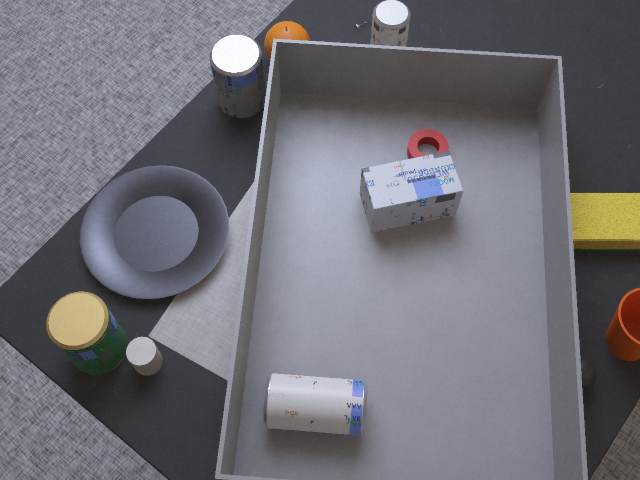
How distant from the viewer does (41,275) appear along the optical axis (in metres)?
1.102

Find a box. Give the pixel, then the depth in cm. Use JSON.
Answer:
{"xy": [410, 191], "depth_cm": 107.1}

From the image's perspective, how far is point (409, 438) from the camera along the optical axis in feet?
3.281

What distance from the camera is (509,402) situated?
40.13 inches

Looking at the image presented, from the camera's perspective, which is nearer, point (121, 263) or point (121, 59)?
point (121, 263)

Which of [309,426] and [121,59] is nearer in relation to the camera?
[309,426]

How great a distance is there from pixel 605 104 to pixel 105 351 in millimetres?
810

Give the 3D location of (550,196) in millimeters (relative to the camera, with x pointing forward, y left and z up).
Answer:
(1096, -314, 59)

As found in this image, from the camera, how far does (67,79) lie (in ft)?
7.468

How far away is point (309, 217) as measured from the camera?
1.135 metres

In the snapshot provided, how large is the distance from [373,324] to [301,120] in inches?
13.31

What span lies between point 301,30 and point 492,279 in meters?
0.467

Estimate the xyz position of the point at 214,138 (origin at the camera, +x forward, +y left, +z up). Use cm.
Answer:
(119.7, 15.7, 15.1)

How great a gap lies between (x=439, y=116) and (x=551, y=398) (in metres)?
0.445

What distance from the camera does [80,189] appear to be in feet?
6.959

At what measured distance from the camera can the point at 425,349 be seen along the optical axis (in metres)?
1.050

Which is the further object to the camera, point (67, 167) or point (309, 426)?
point (67, 167)

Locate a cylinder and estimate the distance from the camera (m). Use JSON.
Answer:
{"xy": [144, 356], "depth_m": 1.003}

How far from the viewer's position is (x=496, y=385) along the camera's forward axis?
3.376 feet
